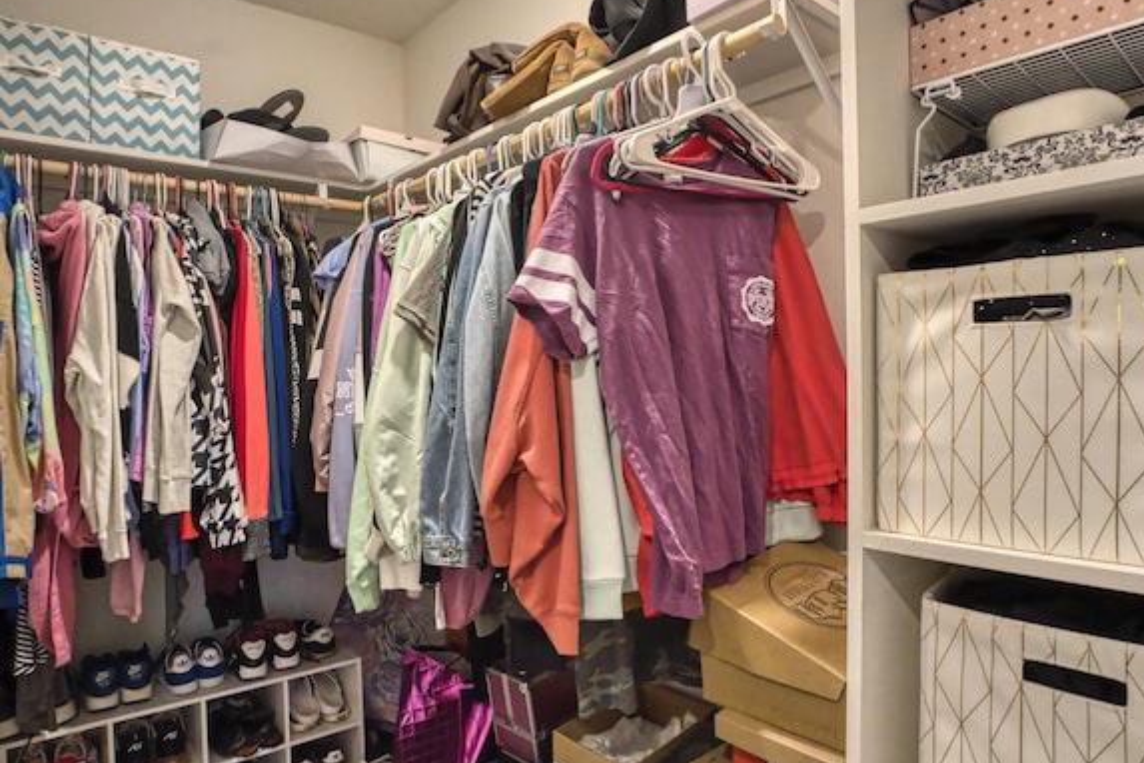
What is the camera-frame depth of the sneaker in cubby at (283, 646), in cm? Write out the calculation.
Edges: (282, 621), (285, 670)
True size across the line of sight ≈ 14.4 cm
Size in the image = √((285 - 282)² + (670 - 621)²) = 49 px
Focal length ≈ 770 px
Distance = focal length × true size / size in the image = 770 × 14.4 / 49 = 226.3 cm
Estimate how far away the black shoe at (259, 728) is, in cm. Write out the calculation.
Edges: (257, 700), (257, 752)
True size across the line of sight ≈ 15.1 cm
Size in the image = 752 - 700 = 52 px
Distance = focal length × true size / size in the image = 770 × 15.1 / 52 = 223.6 cm
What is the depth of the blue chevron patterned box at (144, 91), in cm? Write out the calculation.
Edges: (144, 47), (144, 152)
True size across the line of sight ≈ 27.3 cm
Size in the image = 152 - 47 = 105 px
Distance = focal length × true size / size in the image = 770 × 27.3 / 105 = 200.2 cm
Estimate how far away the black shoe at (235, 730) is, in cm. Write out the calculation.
Edges: (222, 703), (222, 758)
True size across the line of sight ≈ 15.8 cm
Size in the image = 758 - 703 = 55 px
Distance = focal length × true size / size in the image = 770 × 15.8 / 55 = 221.2 cm
